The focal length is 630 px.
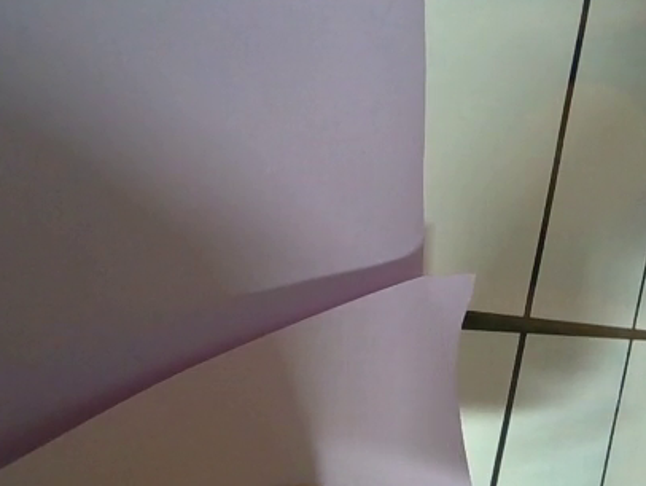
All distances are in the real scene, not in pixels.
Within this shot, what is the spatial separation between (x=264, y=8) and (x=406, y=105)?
0.033 meters

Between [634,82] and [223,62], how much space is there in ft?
0.512

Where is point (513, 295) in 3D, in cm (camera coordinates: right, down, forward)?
(4.4, 1.2, 14.4)

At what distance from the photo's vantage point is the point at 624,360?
22.5 centimetres

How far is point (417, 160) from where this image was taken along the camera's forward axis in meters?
0.108

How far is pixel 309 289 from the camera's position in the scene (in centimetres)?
9.1

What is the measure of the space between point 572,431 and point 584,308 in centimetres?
3.9

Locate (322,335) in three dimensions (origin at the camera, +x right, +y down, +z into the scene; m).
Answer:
(0.000, 0.014, 0.093)

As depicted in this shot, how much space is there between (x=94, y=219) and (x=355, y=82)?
0.045 meters

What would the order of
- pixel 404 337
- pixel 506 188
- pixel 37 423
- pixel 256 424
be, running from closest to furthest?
pixel 37 423 → pixel 256 424 → pixel 404 337 → pixel 506 188

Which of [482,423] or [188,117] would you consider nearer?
[188,117]

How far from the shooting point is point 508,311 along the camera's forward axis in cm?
14.3

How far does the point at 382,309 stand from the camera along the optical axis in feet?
0.340

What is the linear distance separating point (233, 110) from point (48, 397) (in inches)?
1.52

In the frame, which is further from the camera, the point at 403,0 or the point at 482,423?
the point at 482,423

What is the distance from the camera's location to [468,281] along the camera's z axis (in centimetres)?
12.7

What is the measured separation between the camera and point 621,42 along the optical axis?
0.176 m

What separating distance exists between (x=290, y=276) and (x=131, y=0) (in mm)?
40

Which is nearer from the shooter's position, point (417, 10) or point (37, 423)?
point (37, 423)

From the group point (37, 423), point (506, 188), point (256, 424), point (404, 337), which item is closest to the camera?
point (37, 423)

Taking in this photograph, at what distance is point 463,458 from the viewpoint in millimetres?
132

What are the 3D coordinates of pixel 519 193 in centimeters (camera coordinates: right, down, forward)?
(4.3, -1.1, 14.0)

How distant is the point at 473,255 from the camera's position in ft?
0.417
